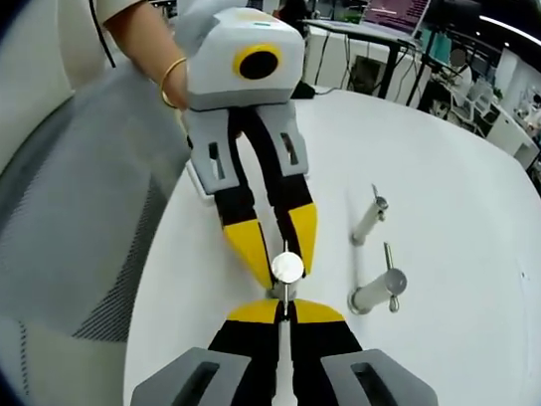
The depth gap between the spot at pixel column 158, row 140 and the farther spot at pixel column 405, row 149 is 7.1 centimeters.
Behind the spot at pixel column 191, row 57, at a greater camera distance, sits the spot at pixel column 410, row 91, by 134.7 centimeters.
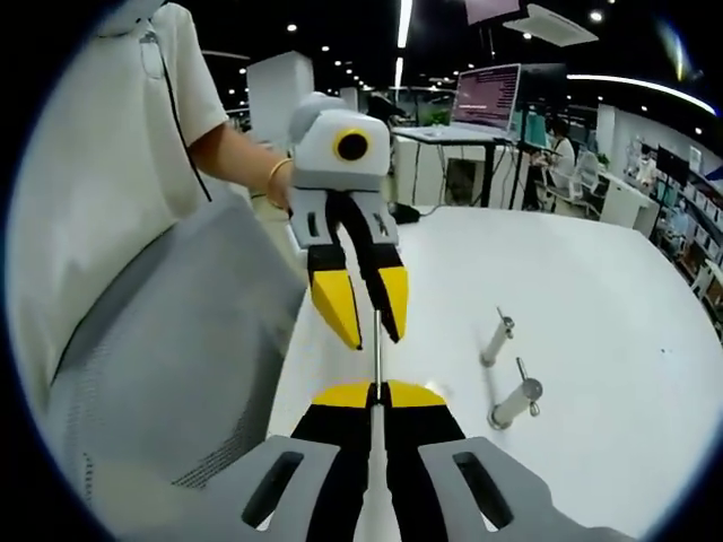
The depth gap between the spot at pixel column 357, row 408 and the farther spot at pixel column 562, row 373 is 11.0 centimeters.
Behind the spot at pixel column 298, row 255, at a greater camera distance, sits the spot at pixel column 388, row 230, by 3.1 centimeters.
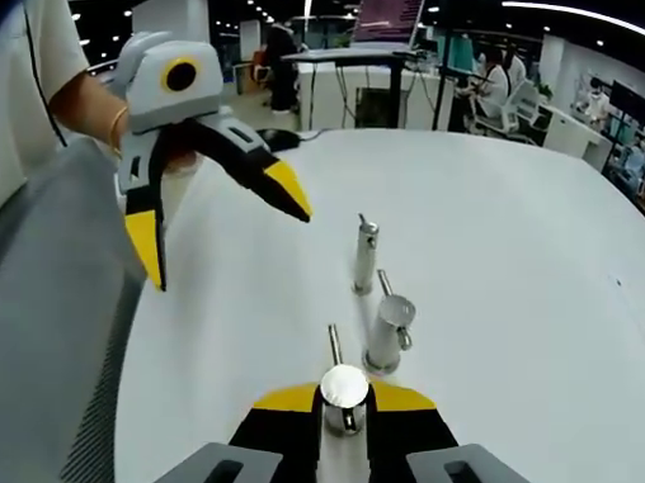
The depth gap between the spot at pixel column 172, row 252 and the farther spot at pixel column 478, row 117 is 158.7 centimeters.
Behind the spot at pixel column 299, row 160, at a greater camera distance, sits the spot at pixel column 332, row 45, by 332.7 centimeters.
